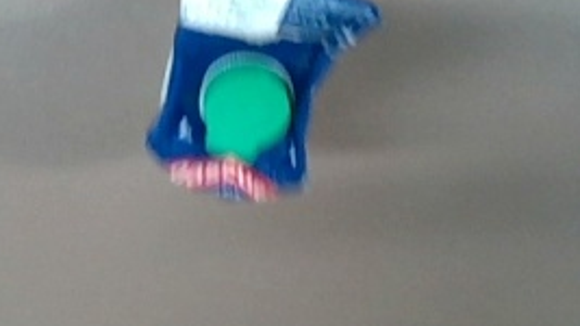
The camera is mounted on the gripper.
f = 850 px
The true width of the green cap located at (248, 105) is 3.0 cm.
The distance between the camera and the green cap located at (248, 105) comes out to 28.8 cm.
